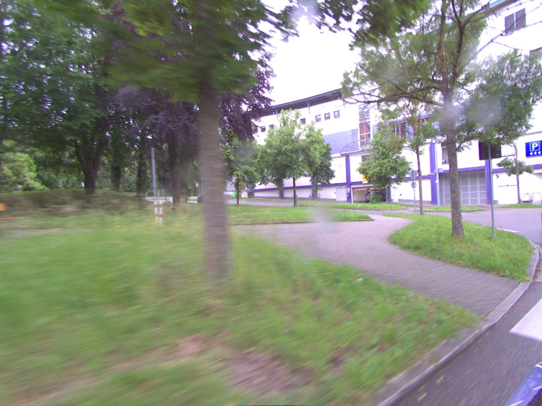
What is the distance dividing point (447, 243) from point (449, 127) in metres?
3.00

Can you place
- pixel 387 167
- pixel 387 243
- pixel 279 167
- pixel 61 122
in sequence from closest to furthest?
pixel 387 243
pixel 61 122
pixel 279 167
pixel 387 167

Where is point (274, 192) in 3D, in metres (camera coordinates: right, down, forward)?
(0.85, -2.09, 66.33)

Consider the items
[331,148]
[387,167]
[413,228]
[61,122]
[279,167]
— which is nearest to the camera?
[413,228]

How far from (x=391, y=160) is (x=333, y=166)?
55.0 ft

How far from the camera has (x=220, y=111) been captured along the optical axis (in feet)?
13.5

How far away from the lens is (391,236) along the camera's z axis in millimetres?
10524

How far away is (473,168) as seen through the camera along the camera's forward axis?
43680 millimetres

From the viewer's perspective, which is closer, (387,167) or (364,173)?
(387,167)

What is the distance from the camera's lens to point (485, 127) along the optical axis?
26.2ft

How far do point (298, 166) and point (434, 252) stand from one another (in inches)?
963

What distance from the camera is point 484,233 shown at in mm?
9752

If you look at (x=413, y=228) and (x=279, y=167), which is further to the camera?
(x=279, y=167)

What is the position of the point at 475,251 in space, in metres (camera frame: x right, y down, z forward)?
(4.86, 1.11, 7.91)

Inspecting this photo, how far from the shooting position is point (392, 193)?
169 feet

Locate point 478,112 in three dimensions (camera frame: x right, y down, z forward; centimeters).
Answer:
(529, -223, 845)

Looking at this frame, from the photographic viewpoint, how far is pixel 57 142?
1647 centimetres

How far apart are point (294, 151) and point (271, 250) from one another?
2652cm

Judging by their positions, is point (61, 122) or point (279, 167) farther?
point (279, 167)

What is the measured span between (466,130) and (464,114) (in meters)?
0.47

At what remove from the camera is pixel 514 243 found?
8596 millimetres

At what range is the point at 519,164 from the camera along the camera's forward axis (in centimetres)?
3439

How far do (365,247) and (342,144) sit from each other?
5040 cm
